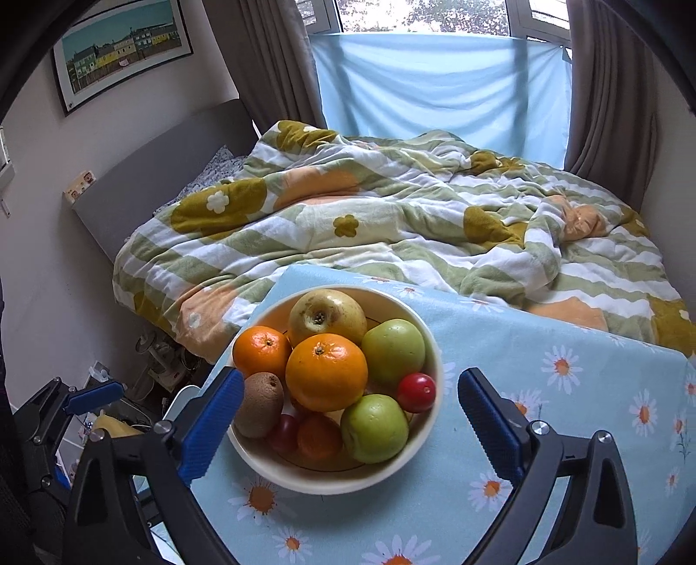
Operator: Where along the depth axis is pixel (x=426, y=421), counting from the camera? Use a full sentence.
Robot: Seen from the camera, pixel (x=426, y=421) lies at a depth of 176 millimetres.
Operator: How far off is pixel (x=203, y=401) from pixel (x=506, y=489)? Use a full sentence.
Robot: The actual distance between pixel (x=506, y=489) and pixel (x=203, y=401) is close to 230 millimetres.
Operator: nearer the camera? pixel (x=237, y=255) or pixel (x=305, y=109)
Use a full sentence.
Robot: Of pixel (x=237, y=255) and pixel (x=305, y=109), the lower depth value goes to pixel (x=237, y=255).
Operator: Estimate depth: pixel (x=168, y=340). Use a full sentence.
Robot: The picture puts pixel (x=168, y=340) at a depth of 1013 millimetres.
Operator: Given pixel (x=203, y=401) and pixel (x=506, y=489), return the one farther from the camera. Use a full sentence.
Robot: Comparing how far pixel (x=203, y=401) and pixel (x=506, y=489) are from the camera, the farther is pixel (x=506, y=489).
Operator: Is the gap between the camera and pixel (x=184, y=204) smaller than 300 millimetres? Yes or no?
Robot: No
